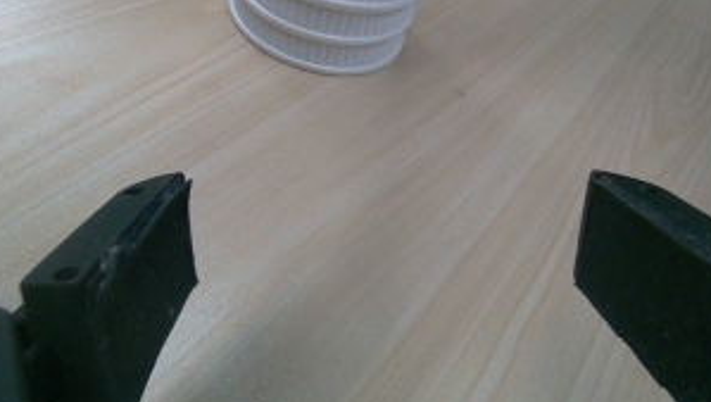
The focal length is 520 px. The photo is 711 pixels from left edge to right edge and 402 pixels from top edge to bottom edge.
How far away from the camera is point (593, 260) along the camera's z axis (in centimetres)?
9.5

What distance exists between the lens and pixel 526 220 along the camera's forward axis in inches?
7.34

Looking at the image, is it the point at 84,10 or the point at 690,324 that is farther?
the point at 84,10

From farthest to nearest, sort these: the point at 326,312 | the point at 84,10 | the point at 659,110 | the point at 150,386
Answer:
the point at 659,110
the point at 84,10
the point at 326,312
the point at 150,386

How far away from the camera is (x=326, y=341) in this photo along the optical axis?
0.459 feet

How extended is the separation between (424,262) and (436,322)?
0.063 ft

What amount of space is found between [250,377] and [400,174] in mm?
86

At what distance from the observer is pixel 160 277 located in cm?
8.1

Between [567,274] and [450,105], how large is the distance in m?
0.080

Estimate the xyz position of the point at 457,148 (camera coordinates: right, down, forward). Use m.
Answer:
(0.039, -0.020, 0.199)

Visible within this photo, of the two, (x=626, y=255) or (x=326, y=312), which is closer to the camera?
(x=626, y=255)

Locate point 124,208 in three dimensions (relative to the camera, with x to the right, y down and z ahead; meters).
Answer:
(-0.036, 0.001, 0.080)

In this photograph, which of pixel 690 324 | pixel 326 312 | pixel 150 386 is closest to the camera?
pixel 690 324

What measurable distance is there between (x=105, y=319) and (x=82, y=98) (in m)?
0.125

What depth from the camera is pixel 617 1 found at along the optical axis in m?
0.322

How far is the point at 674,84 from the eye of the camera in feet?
0.910

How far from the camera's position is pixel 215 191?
0.157 m

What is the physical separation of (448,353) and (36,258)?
0.370 ft

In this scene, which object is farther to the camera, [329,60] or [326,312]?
[329,60]

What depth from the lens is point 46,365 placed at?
0.209ft

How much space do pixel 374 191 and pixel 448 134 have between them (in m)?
0.047

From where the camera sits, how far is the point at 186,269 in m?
0.093

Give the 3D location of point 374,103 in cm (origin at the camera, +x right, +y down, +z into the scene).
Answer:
(0.7, -3.8, 20.2)
